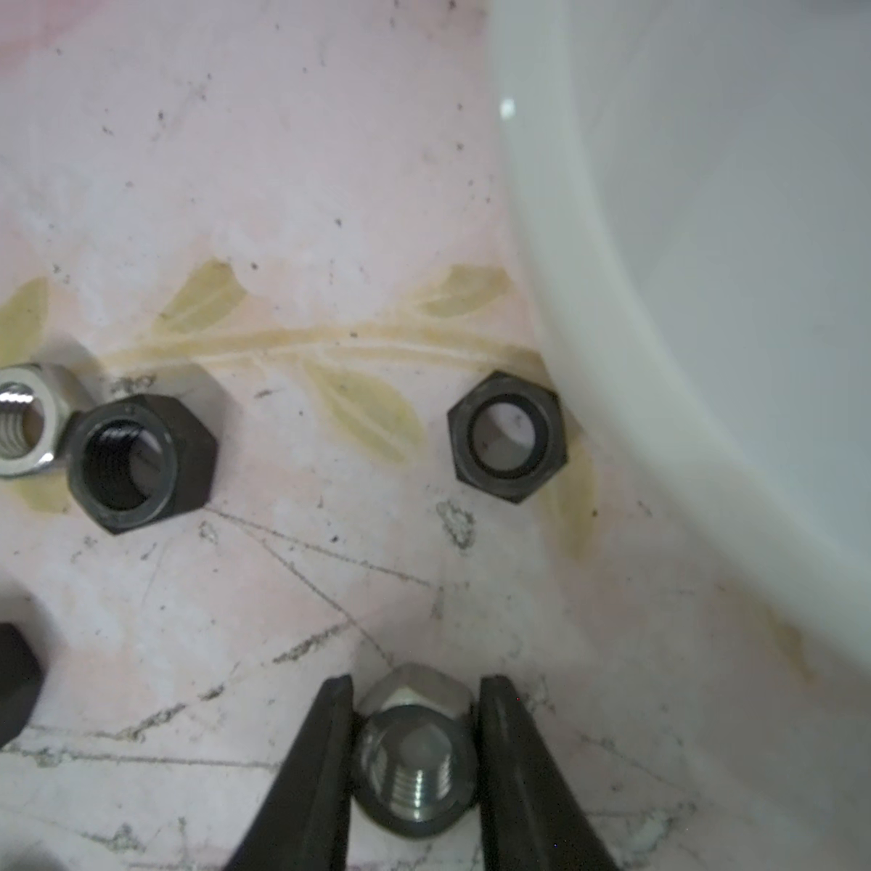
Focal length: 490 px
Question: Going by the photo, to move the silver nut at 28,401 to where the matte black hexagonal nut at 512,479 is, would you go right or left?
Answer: right

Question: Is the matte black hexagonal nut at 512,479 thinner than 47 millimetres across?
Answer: yep

